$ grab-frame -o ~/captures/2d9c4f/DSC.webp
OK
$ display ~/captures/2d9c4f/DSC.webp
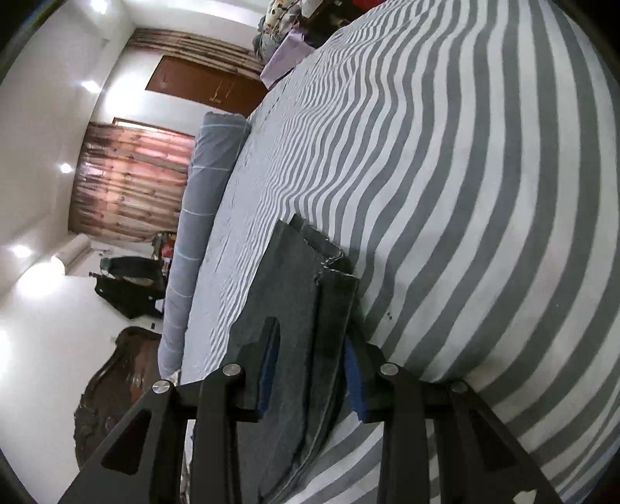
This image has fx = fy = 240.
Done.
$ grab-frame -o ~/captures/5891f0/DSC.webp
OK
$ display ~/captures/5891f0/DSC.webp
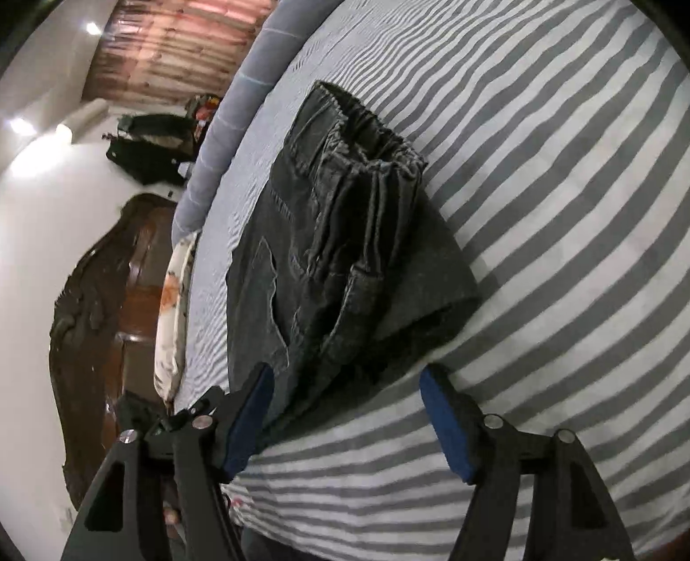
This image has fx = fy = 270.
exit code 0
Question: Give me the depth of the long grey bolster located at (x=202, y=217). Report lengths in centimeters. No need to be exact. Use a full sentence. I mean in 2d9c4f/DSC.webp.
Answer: Looking through the camera, the long grey bolster located at (x=202, y=217) is about 90 cm away.

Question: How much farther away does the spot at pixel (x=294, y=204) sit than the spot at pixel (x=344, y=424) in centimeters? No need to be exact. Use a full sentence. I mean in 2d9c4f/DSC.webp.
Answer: Along the viewing axis, the spot at pixel (x=294, y=204) lies beyond the spot at pixel (x=344, y=424) by 10 cm.

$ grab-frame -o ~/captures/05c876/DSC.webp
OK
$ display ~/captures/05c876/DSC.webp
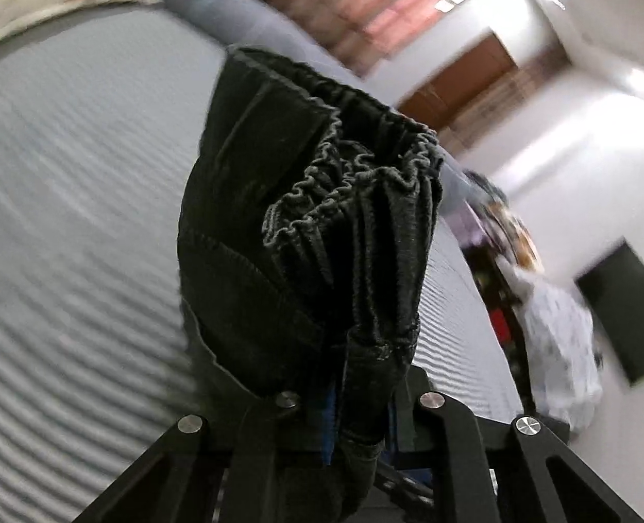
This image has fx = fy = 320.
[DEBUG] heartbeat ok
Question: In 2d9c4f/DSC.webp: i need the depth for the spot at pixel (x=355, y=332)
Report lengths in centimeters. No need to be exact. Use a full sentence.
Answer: The image puts the spot at pixel (x=355, y=332) at a depth of 10 cm.

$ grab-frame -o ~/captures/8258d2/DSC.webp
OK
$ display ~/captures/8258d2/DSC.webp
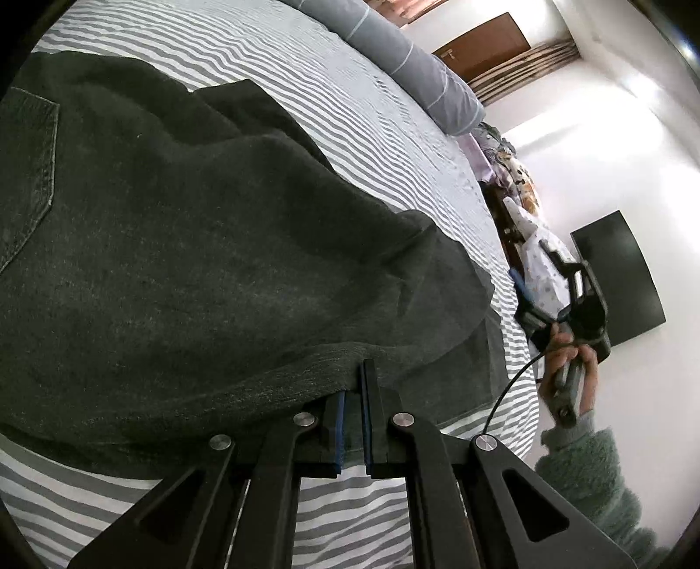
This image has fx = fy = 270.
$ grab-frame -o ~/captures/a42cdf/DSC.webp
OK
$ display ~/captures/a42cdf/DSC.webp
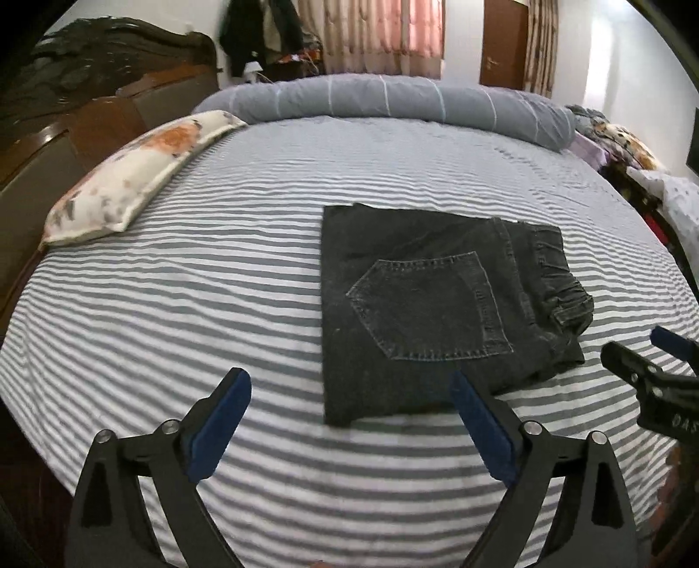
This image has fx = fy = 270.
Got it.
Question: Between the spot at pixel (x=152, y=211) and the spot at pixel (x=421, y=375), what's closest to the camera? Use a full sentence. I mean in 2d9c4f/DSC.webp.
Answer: When the spot at pixel (x=152, y=211) and the spot at pixel (x=421, y=375) are compared by distance to the camera, the closer is the spot at pixel (x=421, y=375).

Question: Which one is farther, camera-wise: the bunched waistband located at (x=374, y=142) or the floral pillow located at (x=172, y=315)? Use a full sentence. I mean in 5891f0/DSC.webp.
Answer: In terms of distance to the camera, between the bunched waistband located at (x=374, y=142) and the floral pillow located at (x=172, y=315) the larger belongs to the floral pillow.

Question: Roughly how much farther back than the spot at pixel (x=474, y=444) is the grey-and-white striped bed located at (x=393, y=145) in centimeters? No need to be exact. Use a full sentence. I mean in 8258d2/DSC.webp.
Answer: The additional distance from the camera to the grey-and-white striped bed located at (x=393, y=145), beyond the spot at pixel (x=474, y=444), is 31 cm.

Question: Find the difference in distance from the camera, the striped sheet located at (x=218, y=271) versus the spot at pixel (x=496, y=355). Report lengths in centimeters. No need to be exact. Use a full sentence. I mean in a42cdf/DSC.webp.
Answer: Depth-wise, the striped sheet located at (x=218, y=271) exceeds the spot at pixel (x=496, y=355) by 9 cm.

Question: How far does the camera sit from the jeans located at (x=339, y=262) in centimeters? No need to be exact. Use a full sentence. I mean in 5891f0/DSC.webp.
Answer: The distance from the camera to the jeans located at (x=339, y=262) comes out to 11 cm.

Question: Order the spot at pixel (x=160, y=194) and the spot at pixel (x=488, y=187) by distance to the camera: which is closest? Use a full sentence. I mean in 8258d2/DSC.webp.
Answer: Checking the spot at pixel (x=160, y=194) against the spot at pixel (x=488, y=187), the one with less depth is the spot at pixel (x=160, y=194).

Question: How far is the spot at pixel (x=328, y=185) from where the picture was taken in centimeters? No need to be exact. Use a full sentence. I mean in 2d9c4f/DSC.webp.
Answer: The camera is separated from the spot at pixel (x=328, y=185) by 15 cm.

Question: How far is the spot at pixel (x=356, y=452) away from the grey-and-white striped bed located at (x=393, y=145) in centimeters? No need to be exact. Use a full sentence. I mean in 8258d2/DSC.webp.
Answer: The 3D distance between the spot at pixel (x=356, y=452) and the grey-and-white striped bed located at (x=393, y=145) comes to 41 cm.

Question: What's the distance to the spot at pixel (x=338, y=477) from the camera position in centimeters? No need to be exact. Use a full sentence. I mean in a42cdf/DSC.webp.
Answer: Measured from the camera, the spot at pixel (x=338, y=477) is 16 cm away.

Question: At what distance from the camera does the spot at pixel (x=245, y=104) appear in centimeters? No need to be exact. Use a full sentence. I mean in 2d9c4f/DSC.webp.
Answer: From the lens, the spot at pixel (x=245, y=104) is about 283 cm away.

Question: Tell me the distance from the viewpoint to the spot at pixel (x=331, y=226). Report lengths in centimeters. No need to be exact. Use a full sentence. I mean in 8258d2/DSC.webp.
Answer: Measured from the camera, the spot at pixel (x=331, y=226) is 18 cm away.

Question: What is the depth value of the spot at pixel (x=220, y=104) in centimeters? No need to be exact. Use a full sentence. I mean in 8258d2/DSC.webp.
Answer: The z-distance from the camera to the spot at pixel (x=220, y=104) is 13 cm.

